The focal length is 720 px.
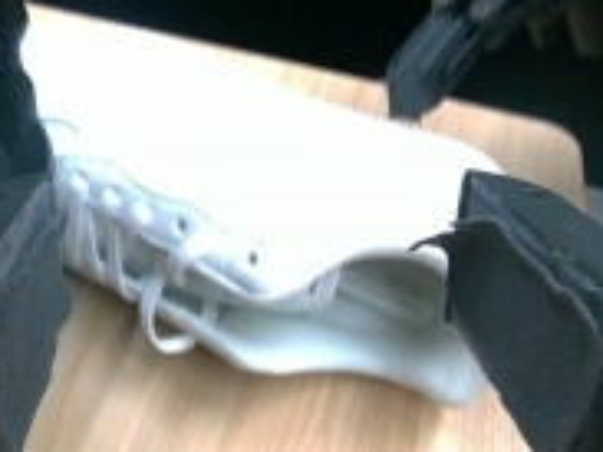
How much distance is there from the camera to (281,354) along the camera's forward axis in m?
0.28

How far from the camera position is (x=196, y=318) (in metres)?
0.28

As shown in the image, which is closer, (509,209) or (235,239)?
(509,209)

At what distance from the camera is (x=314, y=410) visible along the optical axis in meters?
0.31

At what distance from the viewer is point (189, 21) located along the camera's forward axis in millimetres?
1086

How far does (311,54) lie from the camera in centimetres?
109.1

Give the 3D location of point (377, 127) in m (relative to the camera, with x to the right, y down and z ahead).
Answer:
(0.031, -0.043, 0.316)

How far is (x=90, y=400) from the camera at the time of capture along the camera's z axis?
0.29 meters

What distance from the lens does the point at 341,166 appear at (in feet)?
0.93

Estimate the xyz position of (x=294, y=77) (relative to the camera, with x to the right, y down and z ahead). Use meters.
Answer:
(-0.006, -0.103, 0.503)

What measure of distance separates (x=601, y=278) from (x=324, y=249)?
0.18 metres

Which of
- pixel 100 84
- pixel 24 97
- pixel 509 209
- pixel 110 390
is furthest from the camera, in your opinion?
pixel 100 84

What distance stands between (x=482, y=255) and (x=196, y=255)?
0.561 feet

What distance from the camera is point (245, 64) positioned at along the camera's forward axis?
0.51 m

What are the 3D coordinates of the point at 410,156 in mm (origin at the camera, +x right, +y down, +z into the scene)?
(44, -29, 307)

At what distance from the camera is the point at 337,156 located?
0.29 meters

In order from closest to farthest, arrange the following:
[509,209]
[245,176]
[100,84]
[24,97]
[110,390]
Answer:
[509,209] → [24,97] → [245,176] → [110,390] → [100,84]

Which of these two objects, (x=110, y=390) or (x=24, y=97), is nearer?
(x=24, y=97)

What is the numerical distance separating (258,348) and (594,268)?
8.05 inches

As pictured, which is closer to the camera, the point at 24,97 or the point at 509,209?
the point at 509,209

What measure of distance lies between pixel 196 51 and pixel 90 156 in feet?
0.86

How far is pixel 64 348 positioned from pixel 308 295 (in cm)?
11.6

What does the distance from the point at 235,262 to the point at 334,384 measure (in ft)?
0.30
